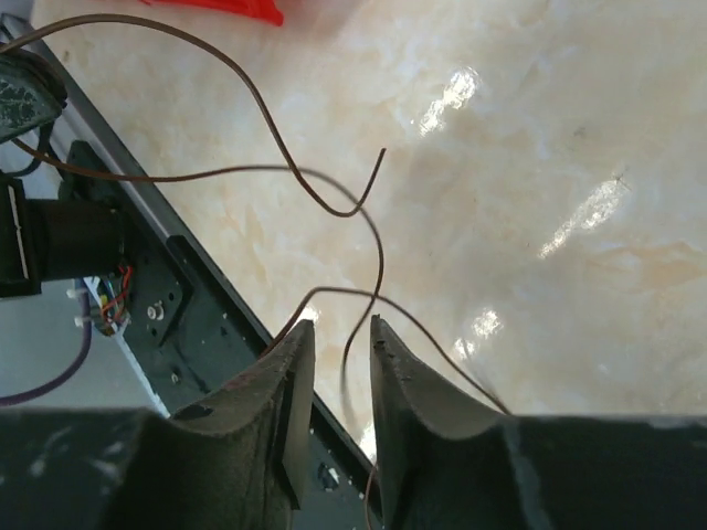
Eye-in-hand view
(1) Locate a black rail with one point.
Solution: (167,288)
